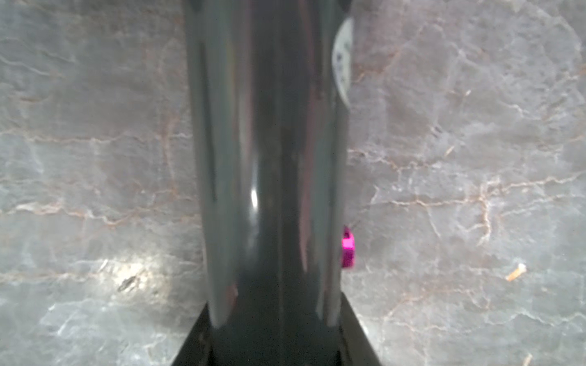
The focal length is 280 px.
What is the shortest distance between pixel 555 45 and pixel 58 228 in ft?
0.607

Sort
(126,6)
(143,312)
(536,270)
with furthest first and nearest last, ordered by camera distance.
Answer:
1. (536,270)
2. (143,312)
3. (126,6)

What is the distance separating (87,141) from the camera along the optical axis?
0.083 metres

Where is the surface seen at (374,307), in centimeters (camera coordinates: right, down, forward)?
(3.1, 4.4, 11.3)

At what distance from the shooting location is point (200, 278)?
0.099m

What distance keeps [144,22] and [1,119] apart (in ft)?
0.172

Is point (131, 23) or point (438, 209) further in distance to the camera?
point (438, 209)

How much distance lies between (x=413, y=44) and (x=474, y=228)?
70mm

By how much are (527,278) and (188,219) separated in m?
0.136

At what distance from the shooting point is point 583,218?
0.121m

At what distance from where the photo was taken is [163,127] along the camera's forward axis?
0.283 feet

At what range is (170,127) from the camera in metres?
0.087

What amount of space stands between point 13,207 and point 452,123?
152mm

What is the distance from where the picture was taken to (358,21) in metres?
0.090

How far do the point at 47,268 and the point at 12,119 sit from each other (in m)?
0.047

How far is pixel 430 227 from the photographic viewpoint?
11.0cm

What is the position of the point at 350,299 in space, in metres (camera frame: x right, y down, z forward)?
(0.021, 0.041, 0.110)

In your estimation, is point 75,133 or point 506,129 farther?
point 506,129

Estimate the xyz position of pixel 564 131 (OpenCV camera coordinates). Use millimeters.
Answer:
(104, -19, 111)

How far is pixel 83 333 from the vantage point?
0.315 ft

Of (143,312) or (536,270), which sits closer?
(143,312)

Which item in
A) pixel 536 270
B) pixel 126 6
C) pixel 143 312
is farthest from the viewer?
pixel 536 270

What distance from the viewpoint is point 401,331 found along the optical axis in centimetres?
11.8
